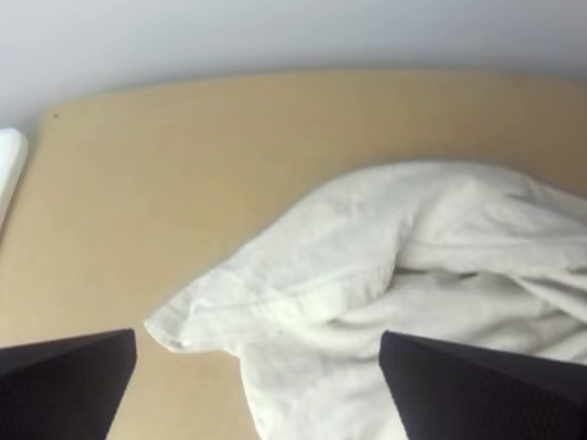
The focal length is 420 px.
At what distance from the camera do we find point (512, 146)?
15.71 inches

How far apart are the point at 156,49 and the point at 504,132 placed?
18.34 inches

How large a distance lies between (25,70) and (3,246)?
363 mm

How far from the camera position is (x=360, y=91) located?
1.471 ft

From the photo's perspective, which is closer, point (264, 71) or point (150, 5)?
point (150, 5)

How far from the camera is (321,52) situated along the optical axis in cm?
56.5

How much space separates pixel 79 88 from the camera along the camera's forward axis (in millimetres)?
584

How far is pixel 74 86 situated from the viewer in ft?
1.900

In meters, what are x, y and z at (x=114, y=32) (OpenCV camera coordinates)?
(-0.246, -0.268, 0.515)

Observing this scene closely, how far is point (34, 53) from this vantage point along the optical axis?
52.0 cm

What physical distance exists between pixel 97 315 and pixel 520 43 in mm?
662

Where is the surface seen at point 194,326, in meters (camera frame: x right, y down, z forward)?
(-0.070, 0.076, 0.289)

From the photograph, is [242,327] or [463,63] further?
[463,63]

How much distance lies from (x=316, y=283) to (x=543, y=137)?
319 mm

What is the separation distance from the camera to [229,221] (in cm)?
34.9

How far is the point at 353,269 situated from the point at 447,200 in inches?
3.96

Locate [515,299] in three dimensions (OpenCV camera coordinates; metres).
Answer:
(0.177, 0.061, 0.298)

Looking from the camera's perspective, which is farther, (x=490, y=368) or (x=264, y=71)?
(x=264, y=71)

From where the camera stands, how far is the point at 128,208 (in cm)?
36.0

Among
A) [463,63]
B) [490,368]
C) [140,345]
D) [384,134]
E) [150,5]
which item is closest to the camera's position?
[490,368]

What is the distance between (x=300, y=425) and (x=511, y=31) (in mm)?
599

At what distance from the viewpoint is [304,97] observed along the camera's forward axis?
44.3 centimetres

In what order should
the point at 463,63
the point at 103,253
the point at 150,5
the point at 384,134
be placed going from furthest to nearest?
the point at 463,63 > the point at 150,5 > the point at 384,134 > the point at 103,253
